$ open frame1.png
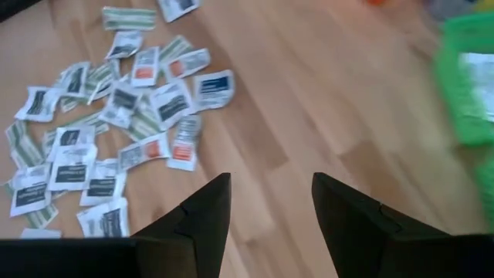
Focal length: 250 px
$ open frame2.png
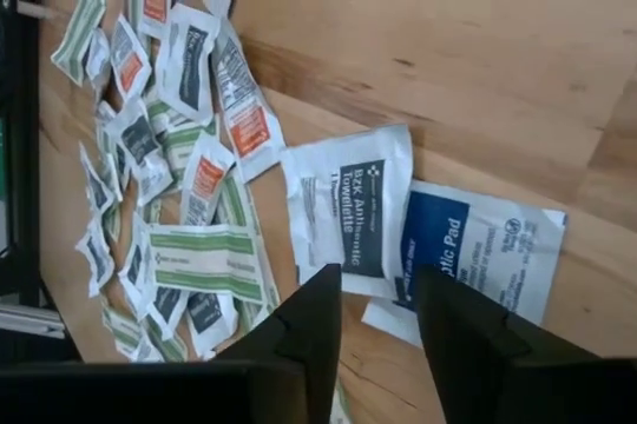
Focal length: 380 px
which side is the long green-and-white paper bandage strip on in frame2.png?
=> left
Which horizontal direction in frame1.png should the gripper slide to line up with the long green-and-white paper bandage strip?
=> left
